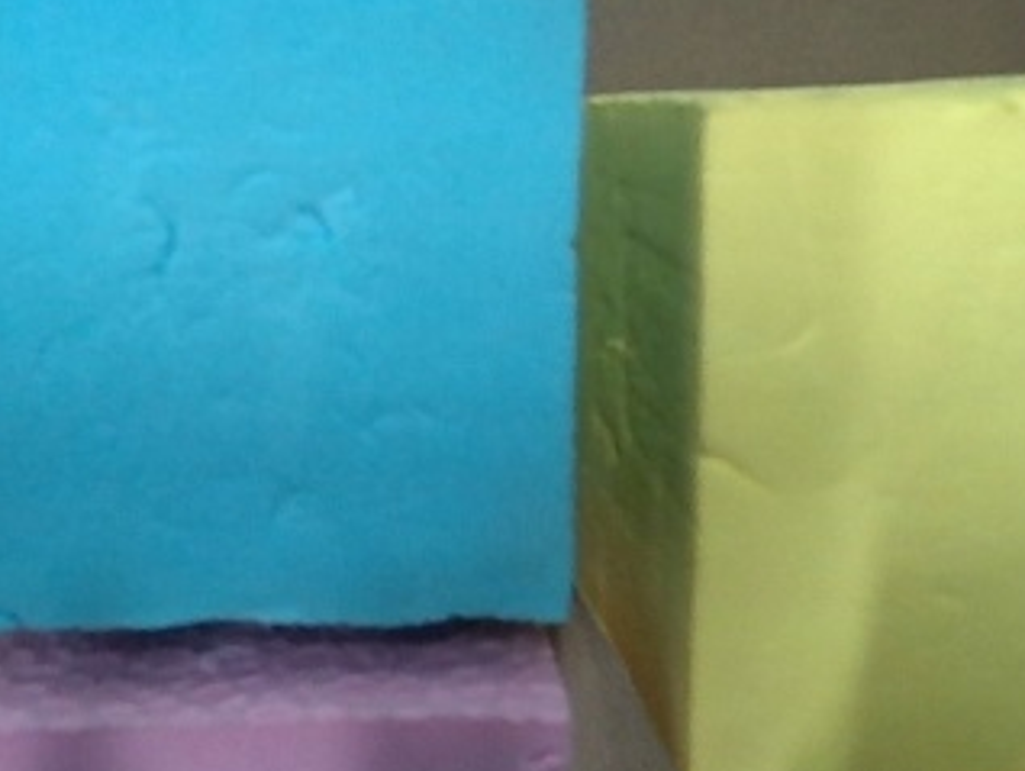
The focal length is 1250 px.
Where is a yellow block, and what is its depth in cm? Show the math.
Position in the image: (975, 382)
Edge pixels: (968, 80), (1000, 770)
Size in the image = √((1000 - 968)² + (770 - 80)²) = 691 px
True size ≈ 6.0 cm
Distance = focal length × true size / size in the image = 1250 × 6.0 / 691 = 10.9 cm
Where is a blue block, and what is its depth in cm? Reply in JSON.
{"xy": [224, 169], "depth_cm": 9.5}
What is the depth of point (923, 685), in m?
0.11
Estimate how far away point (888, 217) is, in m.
0.10
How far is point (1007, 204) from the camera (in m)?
0.10
